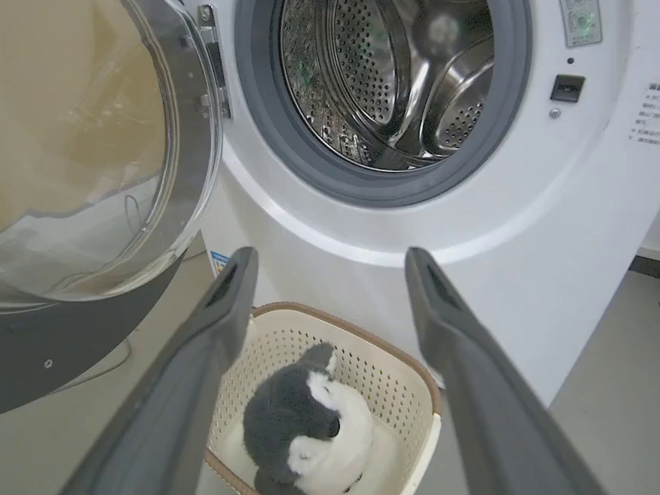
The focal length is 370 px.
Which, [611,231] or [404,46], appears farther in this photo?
[404,46]

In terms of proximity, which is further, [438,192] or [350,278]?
[350,278]

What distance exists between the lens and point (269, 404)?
1.301 ft

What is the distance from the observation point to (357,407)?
1.504 feet

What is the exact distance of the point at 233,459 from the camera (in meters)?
0.52

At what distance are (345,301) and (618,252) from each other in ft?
1.16

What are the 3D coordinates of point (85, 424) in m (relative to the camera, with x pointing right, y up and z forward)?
(-0.395, -0.286, 0.585)

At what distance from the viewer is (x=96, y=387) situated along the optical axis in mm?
641

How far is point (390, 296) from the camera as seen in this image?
52.7 centimetres

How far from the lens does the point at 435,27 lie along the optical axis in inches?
26.20

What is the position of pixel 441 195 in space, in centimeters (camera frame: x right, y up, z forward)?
(12.9, 6.1, 42.9)

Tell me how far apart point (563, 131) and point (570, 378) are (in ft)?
1.59

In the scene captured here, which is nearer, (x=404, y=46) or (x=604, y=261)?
(x=604, y=261)

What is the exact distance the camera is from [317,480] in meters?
0.42

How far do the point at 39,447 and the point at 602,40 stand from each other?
86.2 centimetres

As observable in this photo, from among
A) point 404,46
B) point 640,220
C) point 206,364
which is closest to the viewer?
point 206,364

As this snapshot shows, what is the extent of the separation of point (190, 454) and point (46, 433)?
715mm

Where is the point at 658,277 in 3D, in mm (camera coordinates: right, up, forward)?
(729, -67, 808)

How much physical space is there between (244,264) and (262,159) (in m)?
0.46

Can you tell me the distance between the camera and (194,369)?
0.07 meters

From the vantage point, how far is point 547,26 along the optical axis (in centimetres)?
29.7

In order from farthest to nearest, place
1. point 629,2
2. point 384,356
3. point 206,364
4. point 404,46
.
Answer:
point 404,46 > point 384,356 > point 629,2 > point 206,364

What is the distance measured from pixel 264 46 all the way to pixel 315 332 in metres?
0.41
